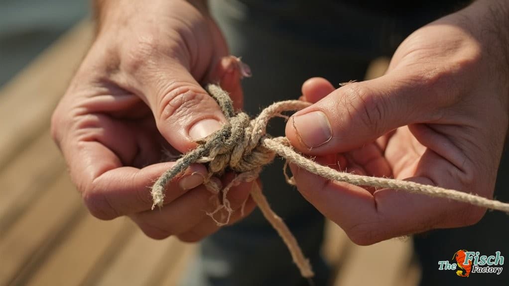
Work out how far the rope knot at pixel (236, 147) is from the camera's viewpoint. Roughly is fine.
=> I'd say 0.28 m.
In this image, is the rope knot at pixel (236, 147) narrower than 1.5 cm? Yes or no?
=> no
